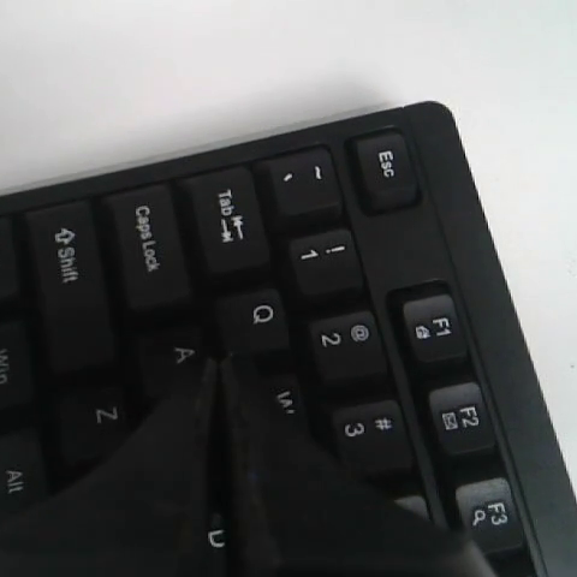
Your fingertips get to the keyboard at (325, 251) if you move the hand 2 centimetres to the right, 3 centimetres up and 3 centimetres forward.
